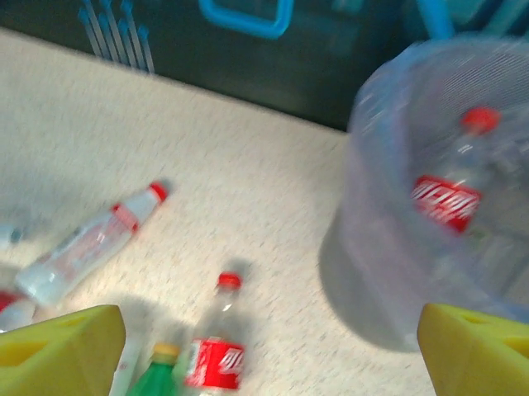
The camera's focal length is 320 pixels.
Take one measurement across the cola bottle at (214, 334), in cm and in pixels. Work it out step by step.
Actual size ≈ 6.1 cm
Opposite edges: (193, 332), (241, 337)
Size in the image = √((241 - 193)² + (337 - 332)²) = 48 px
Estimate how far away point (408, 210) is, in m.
0.18
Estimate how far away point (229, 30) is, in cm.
48.7
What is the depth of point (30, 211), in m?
0.46
